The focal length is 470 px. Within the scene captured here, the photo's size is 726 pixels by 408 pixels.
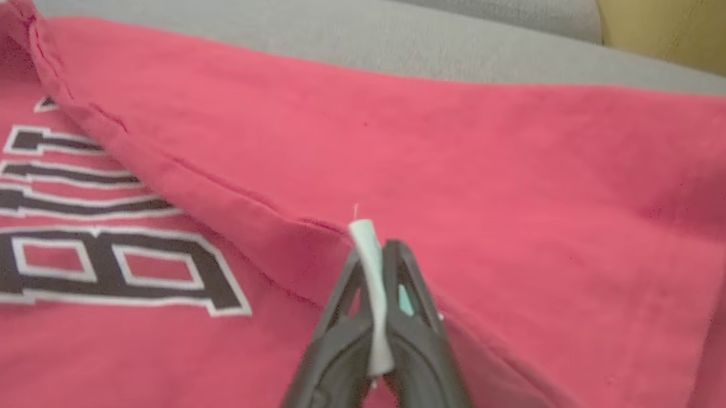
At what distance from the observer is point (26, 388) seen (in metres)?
0.10

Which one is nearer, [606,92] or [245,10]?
[606,92]

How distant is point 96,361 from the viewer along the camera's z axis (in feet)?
0.35

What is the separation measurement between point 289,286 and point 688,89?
0.30 m

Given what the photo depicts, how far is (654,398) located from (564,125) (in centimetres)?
11.2

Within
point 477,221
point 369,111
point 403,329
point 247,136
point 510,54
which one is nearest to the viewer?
point 403,329

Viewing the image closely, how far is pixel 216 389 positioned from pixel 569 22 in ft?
1.82

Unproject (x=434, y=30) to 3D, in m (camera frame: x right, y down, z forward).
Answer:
(0.046, -0.113, 0.309)

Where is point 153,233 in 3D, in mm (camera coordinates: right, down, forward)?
(-63, 9, 142)

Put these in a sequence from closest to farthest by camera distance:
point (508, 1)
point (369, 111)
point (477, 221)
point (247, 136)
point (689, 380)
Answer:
point (689, 380) → point (477, 221) → point (247, 136) → point (369, 111) → point (508, 1)

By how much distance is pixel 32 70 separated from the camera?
0.644 feet

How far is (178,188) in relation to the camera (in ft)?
0.47

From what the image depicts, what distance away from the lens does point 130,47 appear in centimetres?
21.1

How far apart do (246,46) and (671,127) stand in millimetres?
201

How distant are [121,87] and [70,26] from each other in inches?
2.32

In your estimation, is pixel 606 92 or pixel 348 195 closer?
pixel 348 195

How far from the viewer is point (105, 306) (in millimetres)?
122

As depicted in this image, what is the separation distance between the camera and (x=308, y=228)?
0.12m

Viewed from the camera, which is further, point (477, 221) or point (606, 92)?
point (606, 92)

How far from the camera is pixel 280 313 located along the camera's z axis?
0.13m

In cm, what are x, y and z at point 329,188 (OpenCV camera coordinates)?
(-1.1, -0.5, 15.8)

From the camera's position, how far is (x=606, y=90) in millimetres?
181

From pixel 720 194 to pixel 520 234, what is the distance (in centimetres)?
6.4
